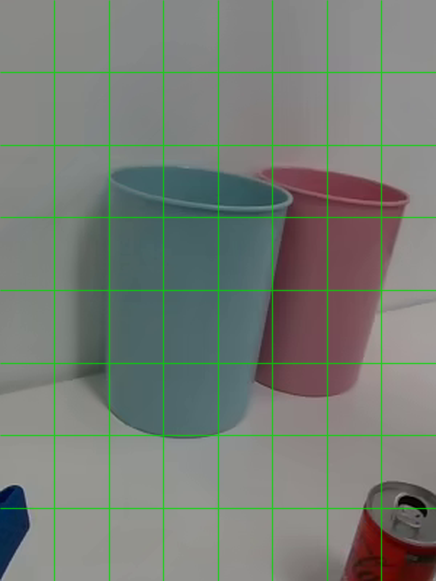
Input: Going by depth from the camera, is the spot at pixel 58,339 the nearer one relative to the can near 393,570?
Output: No
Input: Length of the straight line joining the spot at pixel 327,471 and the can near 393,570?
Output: 20.3 cm
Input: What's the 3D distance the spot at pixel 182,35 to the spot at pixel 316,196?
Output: 19.3 cm
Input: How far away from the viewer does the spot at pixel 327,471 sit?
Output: 50.6 cm
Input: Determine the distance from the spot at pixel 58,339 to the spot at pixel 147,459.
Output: 16.5 cm
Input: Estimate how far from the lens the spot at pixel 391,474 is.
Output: 51.0 cm
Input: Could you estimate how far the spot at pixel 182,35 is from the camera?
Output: 54.7 cm
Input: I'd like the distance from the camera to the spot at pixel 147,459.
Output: 49.8 cm
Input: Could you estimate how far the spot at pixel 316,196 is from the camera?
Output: 54.5 cm
